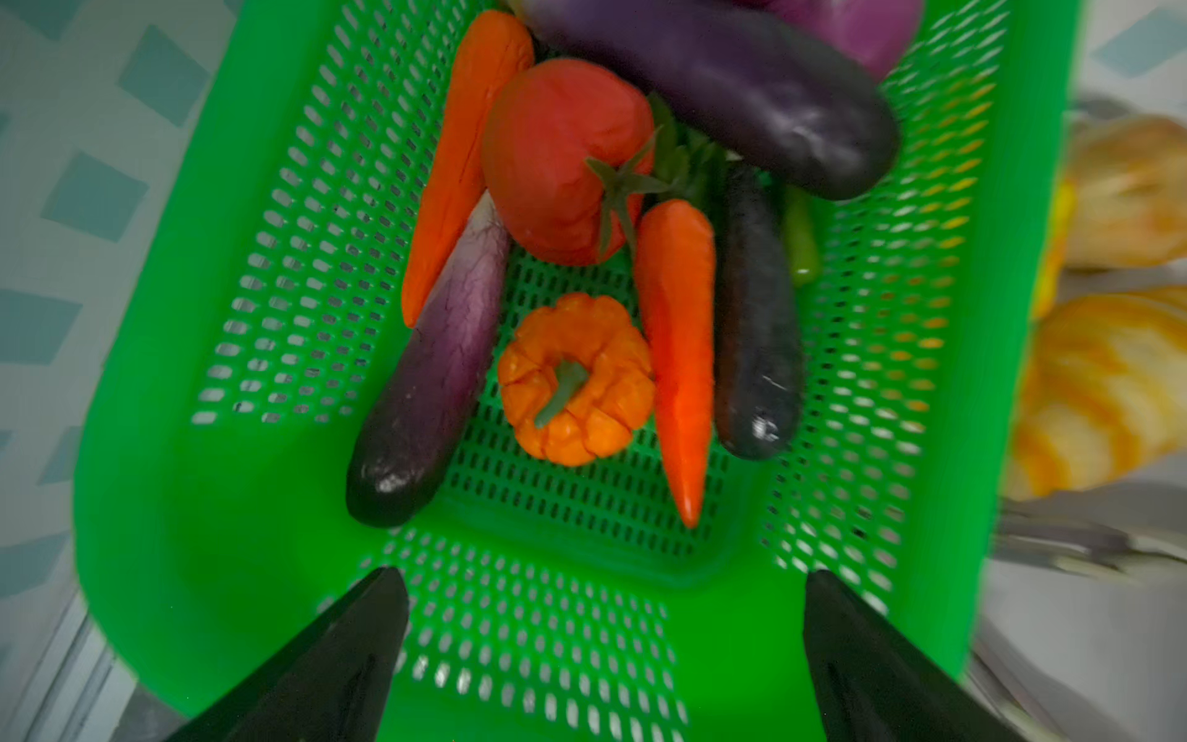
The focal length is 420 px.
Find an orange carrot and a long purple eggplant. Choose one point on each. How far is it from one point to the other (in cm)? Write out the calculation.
Orange carrot: at (677, 256), depth ≈ 18.5 cm
Long purple eggplant: at (418, 418), depth ≈ 17.3 cm
Difference across the image ≈ 12.9 cm
Depth difference = 18.5 − 17.3 = 1.2 cm
Distance = √(difference across the image² + depth difference²) = √(12.9² + 1.2²) = 13.0 cm
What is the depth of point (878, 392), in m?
0.162
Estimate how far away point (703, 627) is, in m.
0.183
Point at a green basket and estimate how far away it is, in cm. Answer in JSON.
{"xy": [599, 622], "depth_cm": 17.4}
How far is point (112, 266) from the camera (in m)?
0.193
